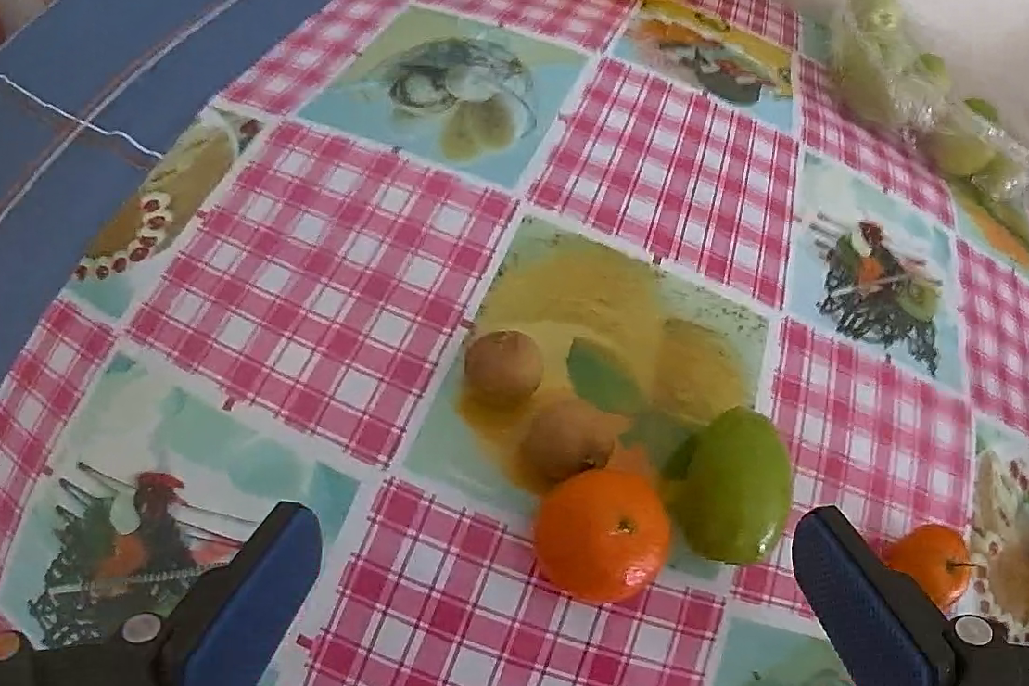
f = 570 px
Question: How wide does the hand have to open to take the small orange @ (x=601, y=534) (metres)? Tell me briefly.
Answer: It's about 0.039 meters across.

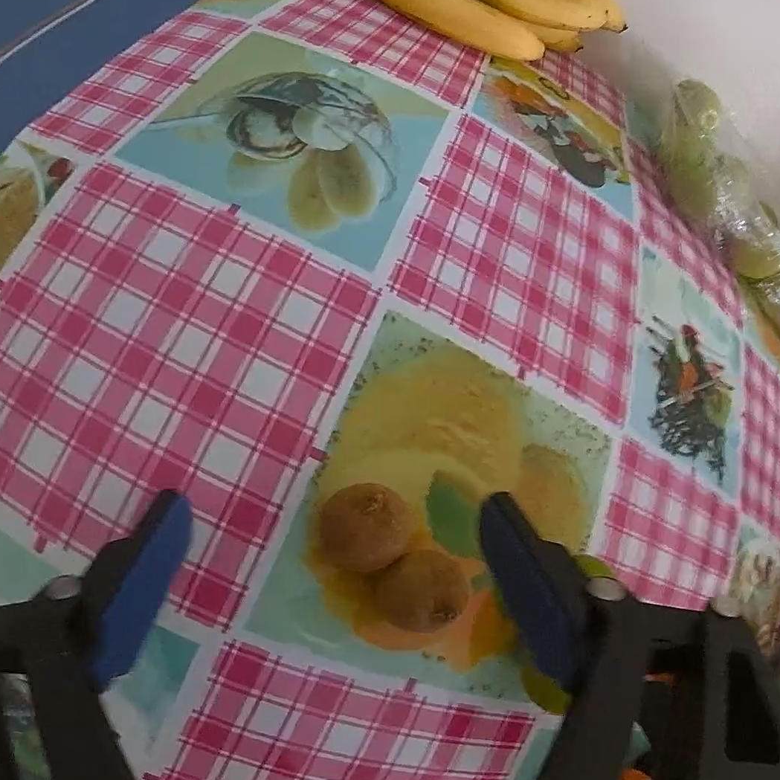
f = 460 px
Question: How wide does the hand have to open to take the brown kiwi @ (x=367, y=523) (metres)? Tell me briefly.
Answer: It's about 0.026 meters across.

